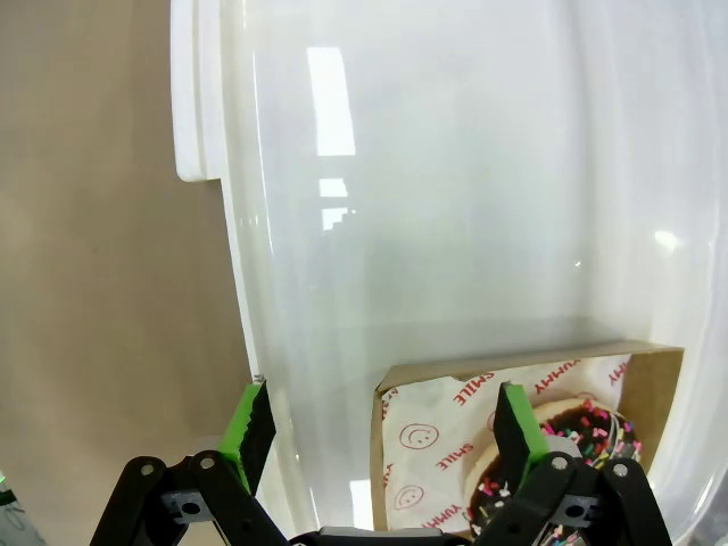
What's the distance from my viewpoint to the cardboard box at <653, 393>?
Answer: 16.0 cm
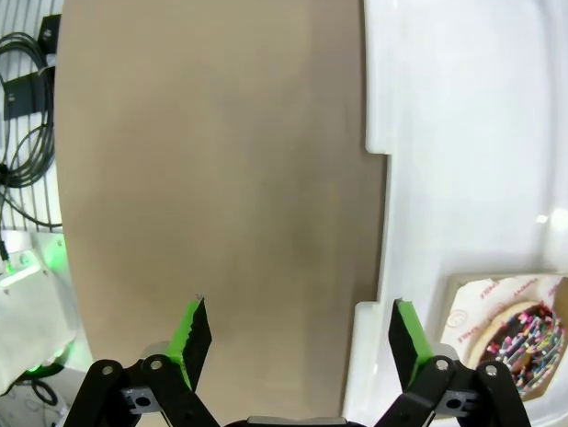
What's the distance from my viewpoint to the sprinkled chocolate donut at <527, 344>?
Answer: 19.9 cm
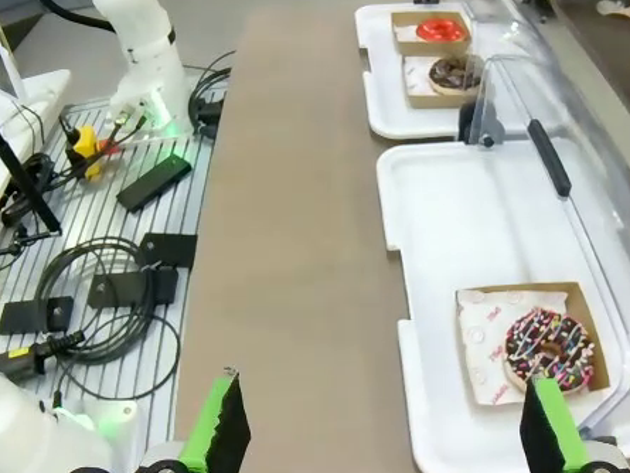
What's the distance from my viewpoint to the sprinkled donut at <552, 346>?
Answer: 46.6 cm
